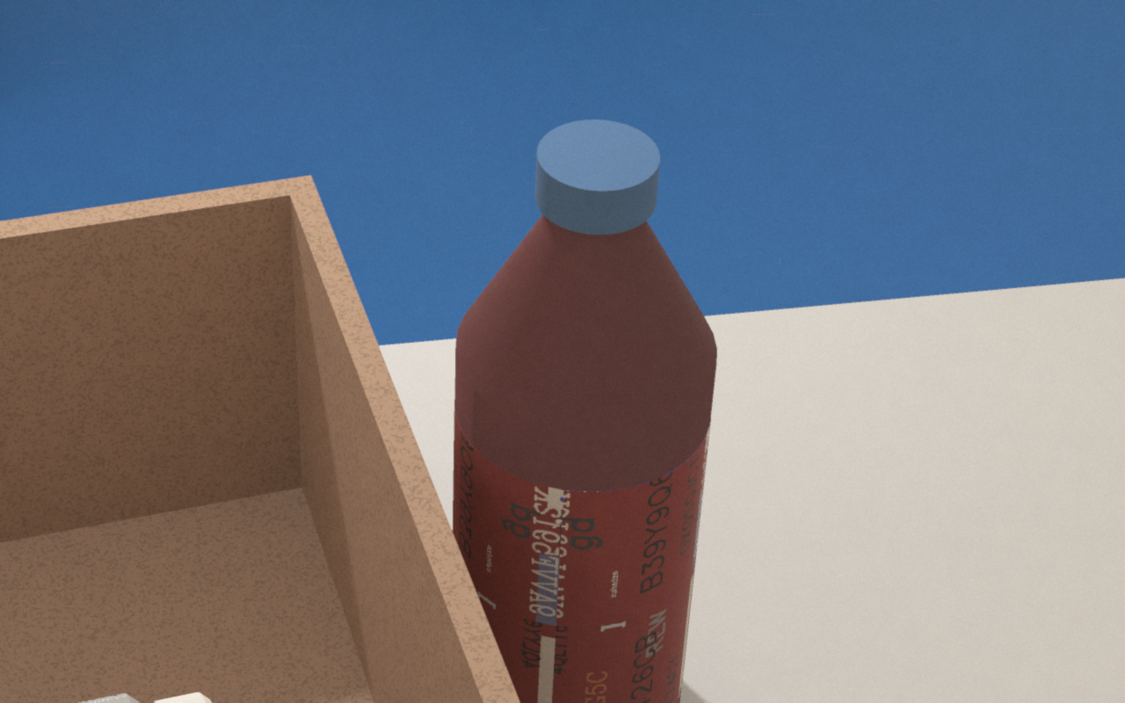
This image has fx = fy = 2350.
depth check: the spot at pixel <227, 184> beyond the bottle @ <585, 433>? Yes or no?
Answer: Yes
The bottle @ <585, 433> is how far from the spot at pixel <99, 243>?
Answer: 0.175 m
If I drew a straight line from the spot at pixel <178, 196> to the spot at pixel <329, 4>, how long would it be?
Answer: 1.533 m
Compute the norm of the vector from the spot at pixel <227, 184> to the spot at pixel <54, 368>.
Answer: 1.280 m
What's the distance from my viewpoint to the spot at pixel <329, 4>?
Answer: 2.186 m
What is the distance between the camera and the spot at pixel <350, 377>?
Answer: 0.637 m
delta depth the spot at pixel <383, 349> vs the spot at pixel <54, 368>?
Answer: 0.121 m
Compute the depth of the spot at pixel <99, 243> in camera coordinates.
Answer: 0.674 m
